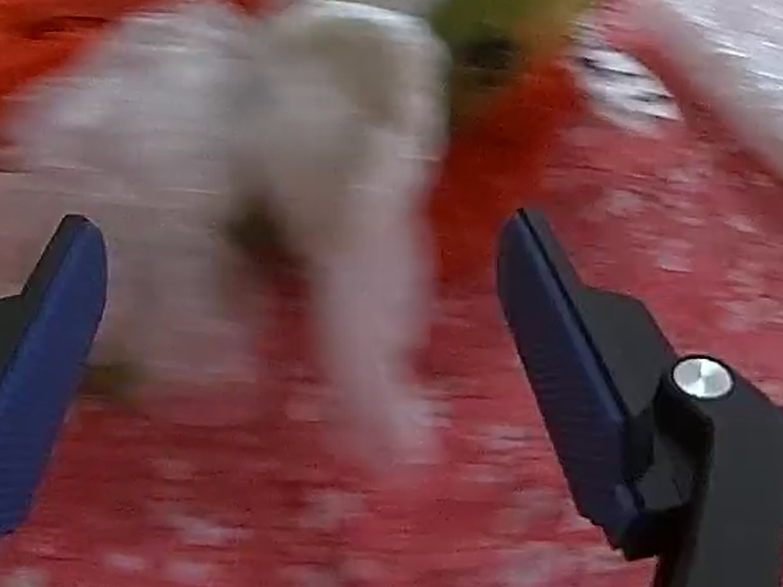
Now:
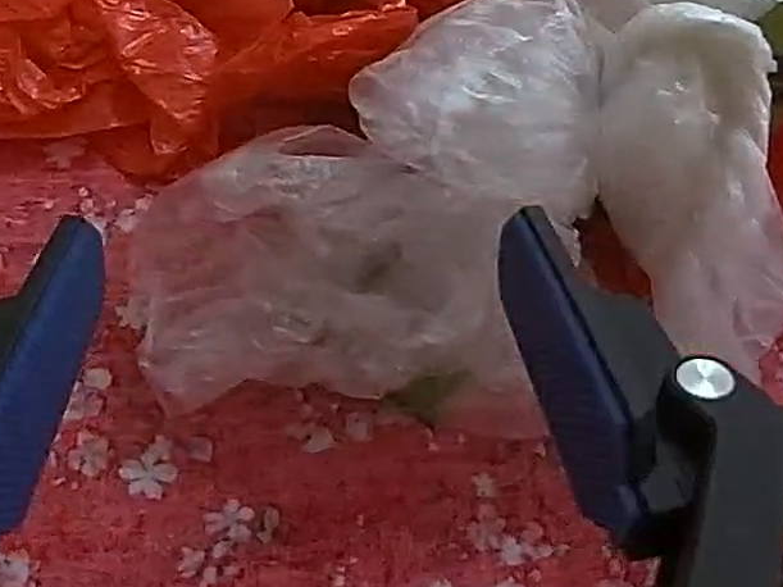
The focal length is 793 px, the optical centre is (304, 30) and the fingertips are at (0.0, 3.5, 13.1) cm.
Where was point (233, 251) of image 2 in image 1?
out of view
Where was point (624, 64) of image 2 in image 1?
[265, 68]
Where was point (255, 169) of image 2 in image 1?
out of view
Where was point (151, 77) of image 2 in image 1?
out of view
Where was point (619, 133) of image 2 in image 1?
[255, 135]
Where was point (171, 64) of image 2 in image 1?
out of view
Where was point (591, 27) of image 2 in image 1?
[234, 36]
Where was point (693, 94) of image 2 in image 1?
[333, 90]
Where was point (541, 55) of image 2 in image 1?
[168, 68]
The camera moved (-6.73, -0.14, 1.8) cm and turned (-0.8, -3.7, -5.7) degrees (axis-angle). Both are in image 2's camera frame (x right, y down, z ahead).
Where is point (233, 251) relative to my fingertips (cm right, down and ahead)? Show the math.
Same point in image 1: out of view, so can't triangulate
Estimated depth ≈ 15.8 cm
Right of the camera ≈ -1.5 cm
Down from the camera ≈ 4.6 cm
Offset = (right, down, depth) - fingertips = (-1.5, 4.6, 15.8) - (0.0, 3.5, 13.1) = (-1.5, 1.1, 2.7) cm
Would closing now pinch that exact spot? no
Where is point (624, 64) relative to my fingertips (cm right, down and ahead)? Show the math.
Same point in image 1: (265, 68)
Lens distortion: significant, but it mostly cancels in the depth
With the camera's turn undone = (265, 68) rotated by (0.8, 3.7, 5.7) degrees = (313, 55)
Shift in x = 313 - 624 = -311 px
Pixels from centre = 313 - 304 = 9 px
Depth = (focal length × move right - pixels from centre × move ahead) / shift = (793 × (-6.73) - 9 × 1.8) / (-311) = (-5336.89 - 16.2) / (-311) = -5353.09 / (-311) = 17.2 cm
Right of the camera ≈ 7.4 cm
Down from the camera ≈ 0.8 cm
Offset = (right, down, depth) - fingertips = (7.4, 0.8, 17.2) - (0.0, 3.5, 13.1) = (7.4, -2.7, 4.1) cm
Would closing now pinch that exact spot? no
